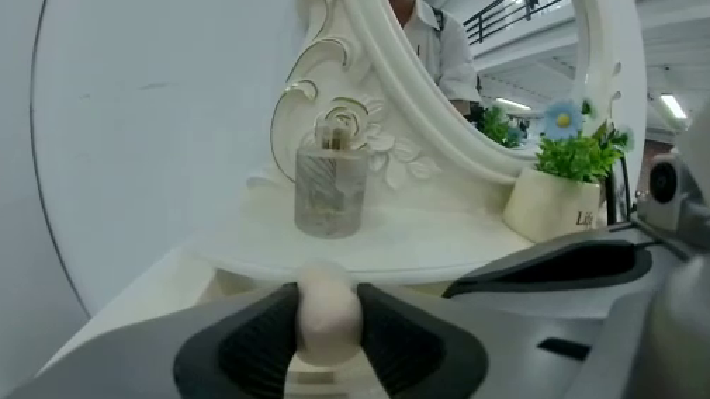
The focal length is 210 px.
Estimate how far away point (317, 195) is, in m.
0.18
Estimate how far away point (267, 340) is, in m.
0.06
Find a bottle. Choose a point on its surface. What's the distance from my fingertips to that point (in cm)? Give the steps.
Where the fingertips would meet: at (342, 275), depth ≈ 11.0 cm
Bottle: at (332, 174), depth ≈ 17.0 cm
Forward = object depth - fingertip depth = 17.0 - 11.0 = 6.0 cm
Right of the fingertips ≈ -0.4 cm
Down from the fingertips ≈ -5.6 cm
Distance = sqrt(forward^2 + right^2 + down^2) = sqrt(6.0^2 + (-0.4)^2 + (-5.6)^2) = 8.2 cm
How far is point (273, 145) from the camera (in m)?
0.25
